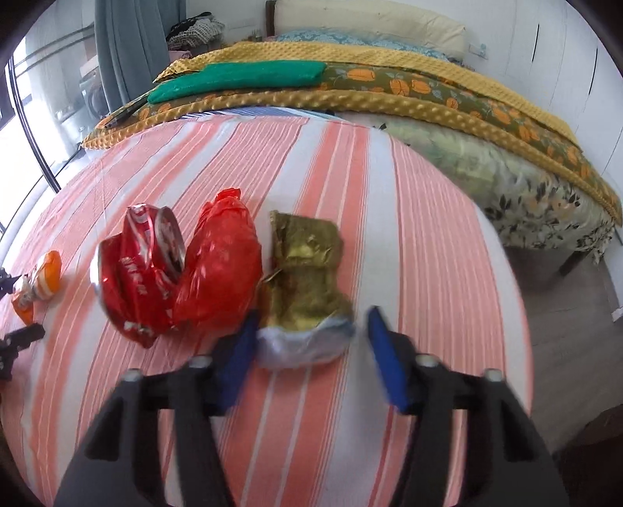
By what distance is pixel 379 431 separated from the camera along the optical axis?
3.80 inches

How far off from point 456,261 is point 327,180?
5.10 inches

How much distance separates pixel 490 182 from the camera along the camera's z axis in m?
0.367

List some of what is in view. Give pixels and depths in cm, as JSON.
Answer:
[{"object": "red plastic bag", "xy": [221, 265], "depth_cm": 10.0}, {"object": "crushed red can", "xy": [136, 268], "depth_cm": 9.1}, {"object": "yellow quilt", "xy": [350, 101], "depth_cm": 33.5}]

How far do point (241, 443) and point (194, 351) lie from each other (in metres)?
0.059

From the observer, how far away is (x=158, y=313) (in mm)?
94

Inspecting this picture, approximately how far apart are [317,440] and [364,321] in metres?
0.072

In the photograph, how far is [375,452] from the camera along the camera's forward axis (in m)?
0.089

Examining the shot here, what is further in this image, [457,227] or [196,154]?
[196,154]

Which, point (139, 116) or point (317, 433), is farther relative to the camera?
point (139, 116)

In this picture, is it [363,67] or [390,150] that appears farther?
[363,67]

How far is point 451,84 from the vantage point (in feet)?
1.727

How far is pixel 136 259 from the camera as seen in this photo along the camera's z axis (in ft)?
0.305

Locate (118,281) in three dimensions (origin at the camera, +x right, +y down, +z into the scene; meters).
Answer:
(-0.089, 0.011, 0.085)

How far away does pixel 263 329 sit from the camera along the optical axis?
98 millimetres

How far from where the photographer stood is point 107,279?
8.1cm

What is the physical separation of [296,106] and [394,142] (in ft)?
0.624

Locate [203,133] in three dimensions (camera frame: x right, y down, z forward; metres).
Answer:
(-0.147, -0.171, 0.272)
